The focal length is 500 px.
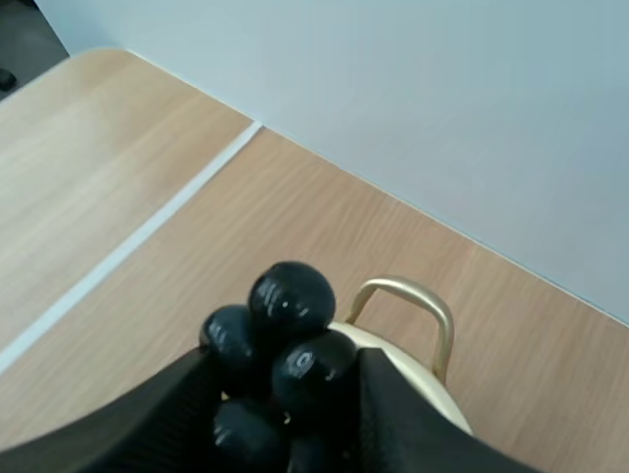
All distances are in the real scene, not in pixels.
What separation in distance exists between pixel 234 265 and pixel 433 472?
0.298 metres

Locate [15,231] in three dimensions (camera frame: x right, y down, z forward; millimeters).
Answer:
(-225, -4, 382)

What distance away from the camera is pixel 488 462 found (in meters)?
0.063

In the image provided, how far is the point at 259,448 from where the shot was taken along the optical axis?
10.5 centimetres

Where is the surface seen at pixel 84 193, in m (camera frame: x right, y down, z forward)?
(-0.180, -0.034, 0.397)

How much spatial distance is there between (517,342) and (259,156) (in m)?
0.238

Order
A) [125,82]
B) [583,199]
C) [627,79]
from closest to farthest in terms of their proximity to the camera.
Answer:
[627,79]
[583,199]
[125,82]

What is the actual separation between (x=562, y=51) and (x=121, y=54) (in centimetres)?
42.2

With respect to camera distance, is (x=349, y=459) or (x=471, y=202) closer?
(x=349, y=459)

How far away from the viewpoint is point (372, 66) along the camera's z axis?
28.1cm

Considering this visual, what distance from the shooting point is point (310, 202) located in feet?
1.223

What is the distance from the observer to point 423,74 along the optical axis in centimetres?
25.9

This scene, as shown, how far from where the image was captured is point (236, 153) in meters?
0.406

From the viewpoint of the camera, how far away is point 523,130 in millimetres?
242

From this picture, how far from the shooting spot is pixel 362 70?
29.0 centimetres

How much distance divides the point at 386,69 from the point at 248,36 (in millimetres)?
114

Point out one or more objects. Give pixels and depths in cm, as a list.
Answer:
- grapes [274,352]: 12.1 cm
